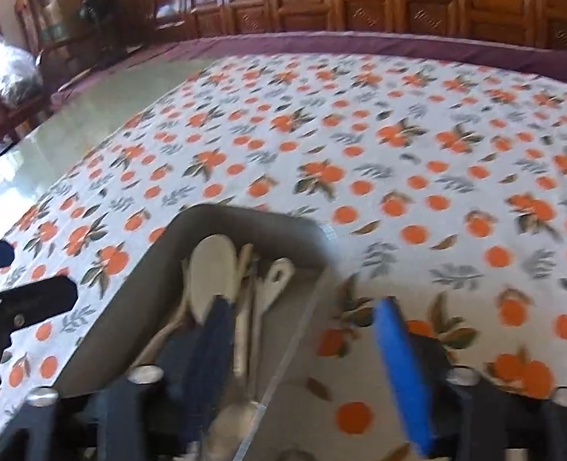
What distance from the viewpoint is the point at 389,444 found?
170 millimetres

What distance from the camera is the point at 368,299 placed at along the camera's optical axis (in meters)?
0.243

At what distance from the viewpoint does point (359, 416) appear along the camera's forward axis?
7.32 inches

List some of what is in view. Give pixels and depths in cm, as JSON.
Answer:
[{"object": "cream spoon", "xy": [214, 269], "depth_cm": 24.6}]

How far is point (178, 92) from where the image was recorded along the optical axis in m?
0.615

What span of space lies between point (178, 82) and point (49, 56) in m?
1.220

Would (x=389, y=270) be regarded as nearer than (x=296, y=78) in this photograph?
Yes

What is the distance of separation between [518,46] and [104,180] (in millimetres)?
1185

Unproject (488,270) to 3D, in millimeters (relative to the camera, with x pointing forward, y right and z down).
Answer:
(237, 151, 31)

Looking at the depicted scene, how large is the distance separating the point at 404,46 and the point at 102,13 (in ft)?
4.797

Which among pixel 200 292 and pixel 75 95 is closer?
pixel 200 292

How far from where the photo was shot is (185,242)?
265mm

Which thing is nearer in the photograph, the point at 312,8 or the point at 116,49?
the point at 312,8

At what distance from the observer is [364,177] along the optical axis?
339 millimetres

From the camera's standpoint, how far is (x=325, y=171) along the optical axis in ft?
1.163

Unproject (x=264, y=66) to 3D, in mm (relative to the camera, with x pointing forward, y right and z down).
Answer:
(624, -38, -301)

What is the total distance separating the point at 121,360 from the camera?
0.216 m

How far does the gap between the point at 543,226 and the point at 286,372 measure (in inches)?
9.66
